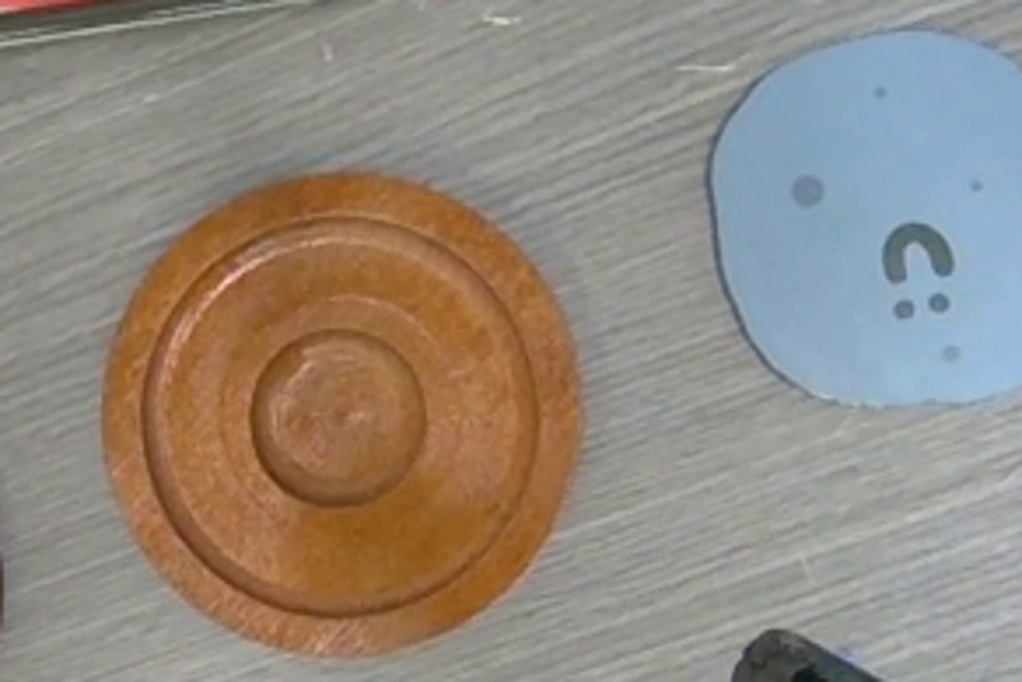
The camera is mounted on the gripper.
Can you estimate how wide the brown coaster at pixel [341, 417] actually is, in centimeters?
Best guess: 10.8 cm.

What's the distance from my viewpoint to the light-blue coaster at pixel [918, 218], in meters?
0.334 m from the camera.

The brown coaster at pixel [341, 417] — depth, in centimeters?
I'd say 34.8 cm.

